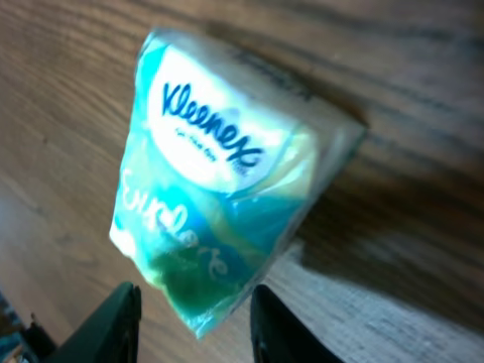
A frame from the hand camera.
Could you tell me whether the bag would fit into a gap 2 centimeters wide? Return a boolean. false
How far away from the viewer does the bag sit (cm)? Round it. about 7 centimeters
